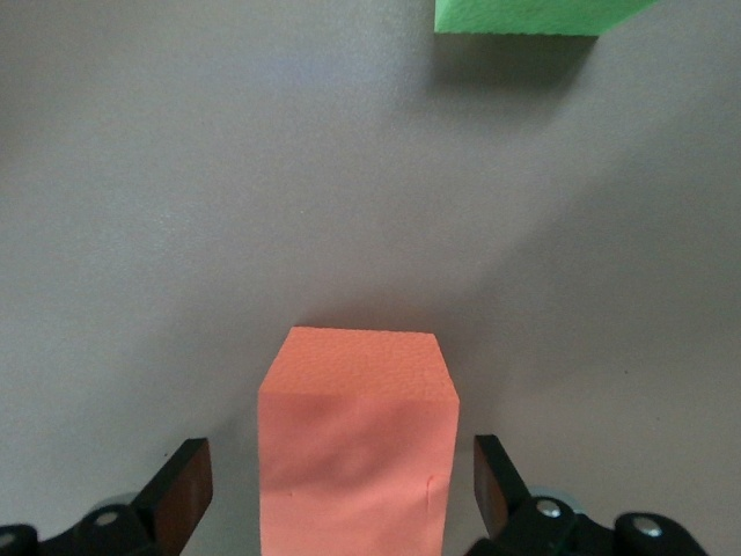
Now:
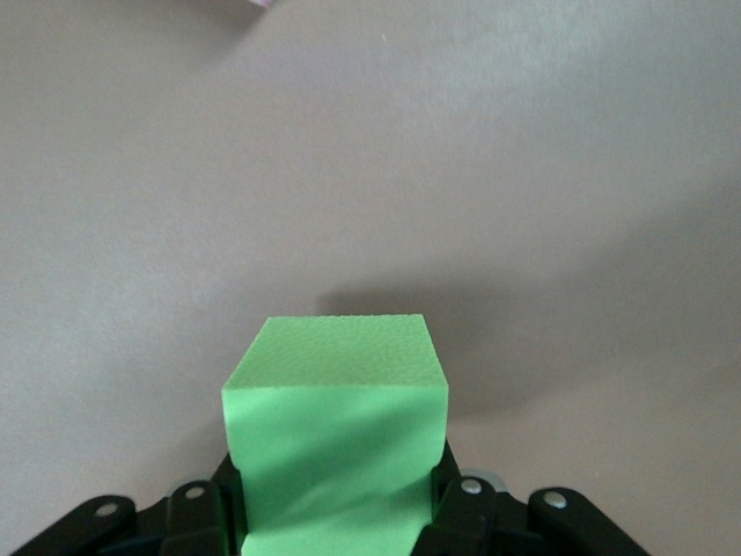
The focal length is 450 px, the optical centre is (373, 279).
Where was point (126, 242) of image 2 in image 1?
out of view
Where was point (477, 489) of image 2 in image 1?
on the gripper
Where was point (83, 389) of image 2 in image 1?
out of view
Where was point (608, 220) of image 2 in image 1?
out of view
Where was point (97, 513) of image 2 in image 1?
on the gripper
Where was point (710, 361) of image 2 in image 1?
out of view
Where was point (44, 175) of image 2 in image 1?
out of view
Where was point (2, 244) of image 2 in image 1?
out of view
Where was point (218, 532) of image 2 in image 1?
on the gripper
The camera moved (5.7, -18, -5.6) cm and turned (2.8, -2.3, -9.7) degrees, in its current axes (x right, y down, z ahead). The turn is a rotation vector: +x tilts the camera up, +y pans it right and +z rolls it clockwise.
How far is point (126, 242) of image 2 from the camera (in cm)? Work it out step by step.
Match in image 1: out of view, so can't triangulate
Depth ≈ 19.8 cm
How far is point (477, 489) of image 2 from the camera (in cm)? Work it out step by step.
Match in image 1: it moves with the camera, so can't triangulate
Depth ≈ 11.2 cm
